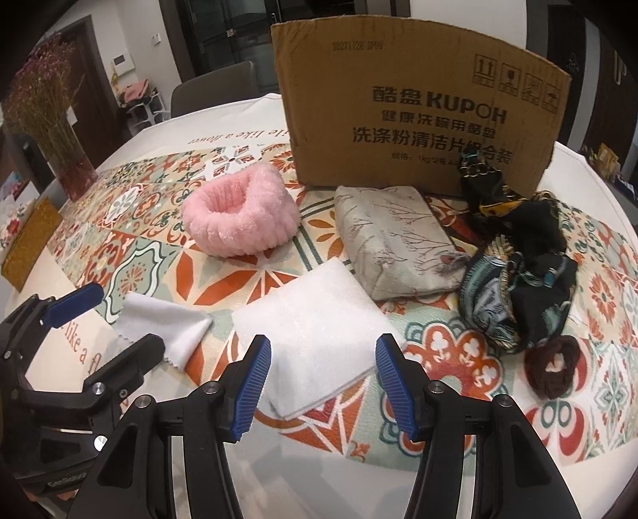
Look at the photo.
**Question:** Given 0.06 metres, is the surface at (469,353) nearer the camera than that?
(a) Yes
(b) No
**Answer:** b

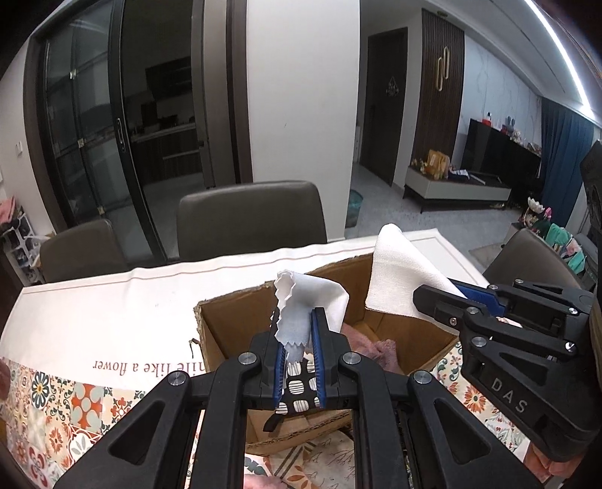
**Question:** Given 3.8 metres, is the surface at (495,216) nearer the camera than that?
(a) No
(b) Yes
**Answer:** b

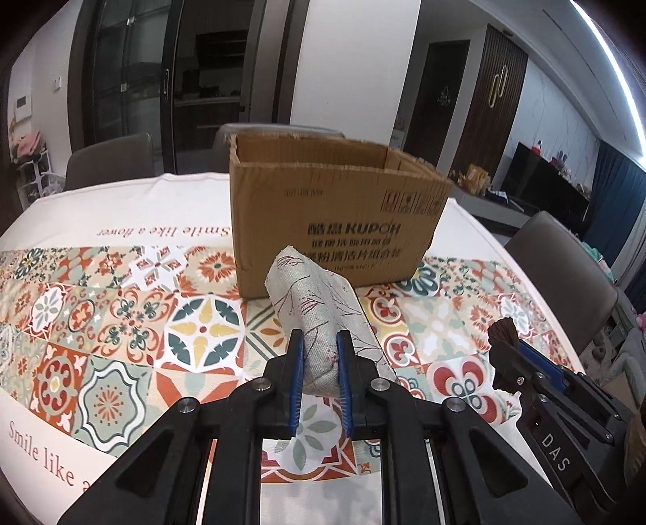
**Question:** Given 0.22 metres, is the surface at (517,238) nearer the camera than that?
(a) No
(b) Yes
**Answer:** a

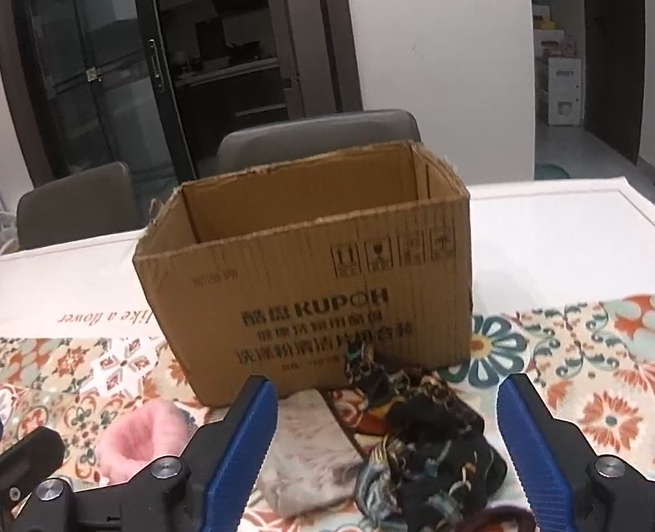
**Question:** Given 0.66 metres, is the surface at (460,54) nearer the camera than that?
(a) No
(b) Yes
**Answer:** a

